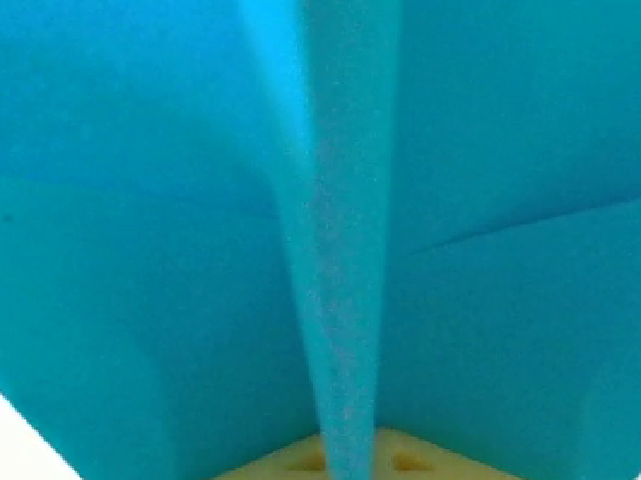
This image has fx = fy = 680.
**Question:** Seen from the camera, which is farther off, the spot at pixel [419, 443] or the spot at pixel [47, 458]?
**Answer:** spot at pixel [47, 458]

**Question:** How far away does the spot at pixel [236, 374] sit from the point where this was shot (mm)?
**Answer:** 77

**Question:** How far away from the viewer does the spot at pixel [291, 366] sit (mm)?
**Answer:** 77

**Question:** how far away is the spot at pixel [544, 224] from the camera in this shot
Answer in mm.
**Answer:** 72

**Question:** Estimate depth: the spot at pixel [501, 328]. Answer in mm.
**Answer:** 76

**Question:** From the camera, how far is the spot at pixel [205, 369] (mm)?
**Answer:** 77

